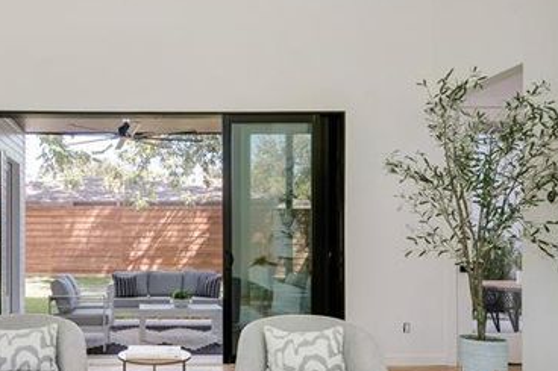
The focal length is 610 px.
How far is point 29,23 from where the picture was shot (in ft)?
17.6

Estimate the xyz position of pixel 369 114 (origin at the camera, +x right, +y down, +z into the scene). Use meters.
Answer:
(0.76, -0.63, 6.02)

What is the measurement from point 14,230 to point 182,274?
250cm

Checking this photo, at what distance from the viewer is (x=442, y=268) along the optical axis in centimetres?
607

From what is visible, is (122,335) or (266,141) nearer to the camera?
(266,141)

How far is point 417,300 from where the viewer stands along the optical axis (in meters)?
5.99

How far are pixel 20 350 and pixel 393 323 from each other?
3.72m

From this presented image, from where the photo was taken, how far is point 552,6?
471 cm

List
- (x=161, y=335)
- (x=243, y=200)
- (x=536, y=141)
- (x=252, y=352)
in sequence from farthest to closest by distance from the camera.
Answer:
(x=161, y=335)
(x=243, y=200)
(x=536, y=141)
(x=252, y=352)

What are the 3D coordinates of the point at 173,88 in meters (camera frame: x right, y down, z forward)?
(-0.98, -0.88, 5.62)

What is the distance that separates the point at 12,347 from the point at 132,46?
328cm

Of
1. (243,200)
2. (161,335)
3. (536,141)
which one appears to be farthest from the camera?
(161,335)

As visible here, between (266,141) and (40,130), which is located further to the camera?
(40,130)

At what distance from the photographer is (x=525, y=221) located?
4.59 meters

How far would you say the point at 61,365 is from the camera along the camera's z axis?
10.2ft

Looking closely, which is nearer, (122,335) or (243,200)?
(243,200)

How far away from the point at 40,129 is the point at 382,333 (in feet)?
16.6

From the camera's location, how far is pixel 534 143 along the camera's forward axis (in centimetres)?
418

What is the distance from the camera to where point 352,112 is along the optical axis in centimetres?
598

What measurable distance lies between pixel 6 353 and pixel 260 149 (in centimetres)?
327

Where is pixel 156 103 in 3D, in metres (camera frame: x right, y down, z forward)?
(-1.13, -0.74, 5.56)

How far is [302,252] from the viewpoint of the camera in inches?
230

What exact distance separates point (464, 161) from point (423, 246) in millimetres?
1841
